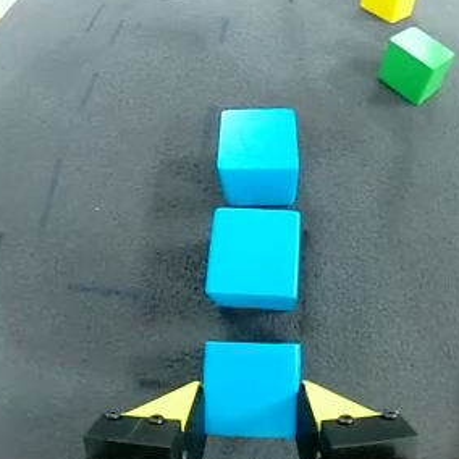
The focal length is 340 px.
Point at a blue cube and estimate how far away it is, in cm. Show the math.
Position in the image: (257, 152)
Edges: (217, 157), (298, 157)
Apparent size = 298 - 217 = 81 px
True size ~ 3.0 cm
Depth = focal length * true size / apparent size = 340 * 3.0 / 81 = 12.6 cm
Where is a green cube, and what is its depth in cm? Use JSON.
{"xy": [416, 65], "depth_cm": 14.2}
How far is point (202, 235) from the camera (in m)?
0.146
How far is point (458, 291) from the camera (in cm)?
13.2
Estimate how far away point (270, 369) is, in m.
0.098
